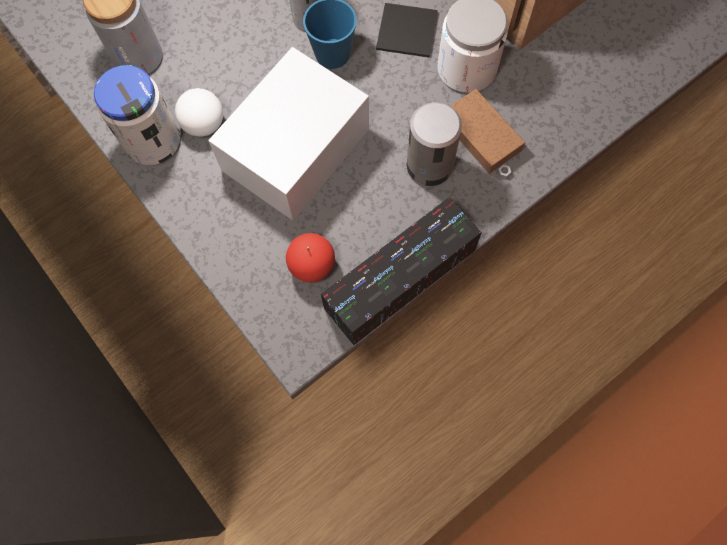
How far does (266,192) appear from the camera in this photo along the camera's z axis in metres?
1.005

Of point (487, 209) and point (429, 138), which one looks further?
point (487, 209)

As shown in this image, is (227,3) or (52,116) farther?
(52,116)

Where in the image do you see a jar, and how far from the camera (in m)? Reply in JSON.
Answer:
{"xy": [471, 44], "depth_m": 0.991}

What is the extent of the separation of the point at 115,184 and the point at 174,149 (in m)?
0.787

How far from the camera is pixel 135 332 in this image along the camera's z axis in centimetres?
166.5

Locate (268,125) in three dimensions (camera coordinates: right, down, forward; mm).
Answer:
(-126, -193, 983)

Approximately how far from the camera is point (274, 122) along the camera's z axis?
98.5 centimetres

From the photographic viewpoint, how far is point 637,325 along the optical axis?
1.654 meters

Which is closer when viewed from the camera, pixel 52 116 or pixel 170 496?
pixel 170 496

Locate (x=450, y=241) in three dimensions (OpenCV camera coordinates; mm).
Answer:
(111, -39, 951)

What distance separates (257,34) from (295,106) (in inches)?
8.43

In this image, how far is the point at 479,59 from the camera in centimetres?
101.3

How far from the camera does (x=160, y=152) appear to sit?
104.1 centimetres

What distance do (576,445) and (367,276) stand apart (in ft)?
1.294

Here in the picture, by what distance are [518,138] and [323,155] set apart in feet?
0.916

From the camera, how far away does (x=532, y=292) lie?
168.1 cm

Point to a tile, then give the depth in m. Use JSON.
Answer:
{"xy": [407, 30], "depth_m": 1.127}

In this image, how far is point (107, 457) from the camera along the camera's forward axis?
3.578 feet
